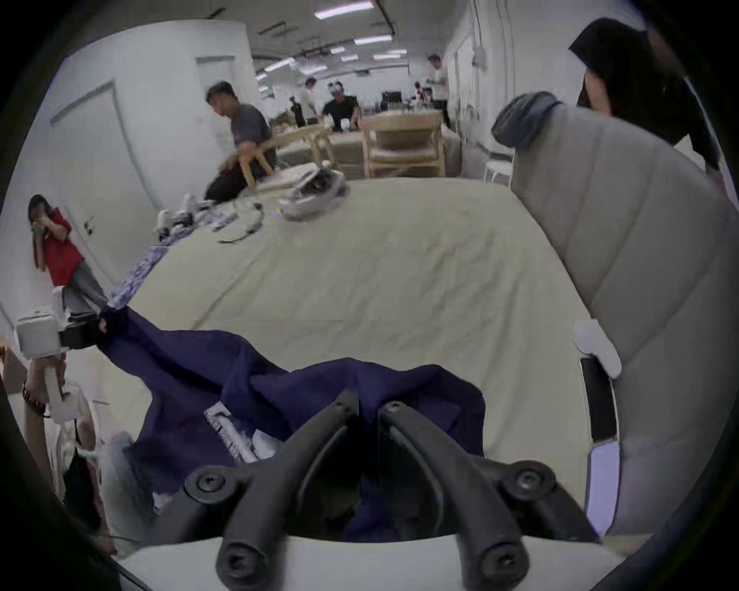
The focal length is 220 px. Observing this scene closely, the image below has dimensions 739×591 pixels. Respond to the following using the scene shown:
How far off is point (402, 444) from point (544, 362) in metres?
0.347

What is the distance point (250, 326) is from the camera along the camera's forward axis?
0.400m

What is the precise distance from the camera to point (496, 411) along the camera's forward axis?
0.244m

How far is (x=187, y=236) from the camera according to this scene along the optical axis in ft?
2.766

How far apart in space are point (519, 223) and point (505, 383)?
1.653 feet

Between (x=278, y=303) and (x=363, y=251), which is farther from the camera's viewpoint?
(x=363, y=251)

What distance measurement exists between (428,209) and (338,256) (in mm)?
324

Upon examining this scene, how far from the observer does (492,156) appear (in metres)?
2.552

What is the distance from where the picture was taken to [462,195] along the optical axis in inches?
26.80

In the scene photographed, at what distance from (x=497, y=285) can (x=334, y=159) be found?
1347 millimetres

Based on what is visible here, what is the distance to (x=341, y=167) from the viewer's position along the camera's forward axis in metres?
1.754

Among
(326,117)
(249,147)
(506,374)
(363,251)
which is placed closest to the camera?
(506,374)

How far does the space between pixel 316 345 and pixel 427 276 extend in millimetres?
252

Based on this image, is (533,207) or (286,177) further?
(286,177)

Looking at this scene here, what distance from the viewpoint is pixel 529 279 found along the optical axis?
15.34 inches

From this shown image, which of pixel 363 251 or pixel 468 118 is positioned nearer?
pixel 363 251

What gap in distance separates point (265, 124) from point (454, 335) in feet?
5.683

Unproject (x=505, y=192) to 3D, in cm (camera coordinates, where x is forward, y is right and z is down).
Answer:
(69.4, 53.4, -41.0)

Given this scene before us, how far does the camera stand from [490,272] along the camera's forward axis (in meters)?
0.417

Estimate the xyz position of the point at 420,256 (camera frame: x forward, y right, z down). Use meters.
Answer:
(0.476, 0.114, -0.089)

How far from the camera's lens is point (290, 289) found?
0.455 meters

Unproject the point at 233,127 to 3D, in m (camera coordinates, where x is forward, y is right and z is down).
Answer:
(1.075, -0.998, -1.232)

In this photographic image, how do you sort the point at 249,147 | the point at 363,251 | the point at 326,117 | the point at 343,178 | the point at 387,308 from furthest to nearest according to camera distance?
the point at 326,117 → the point at 249,147 → the point at 343,178 → the point at 363,251 → the point at 387,308
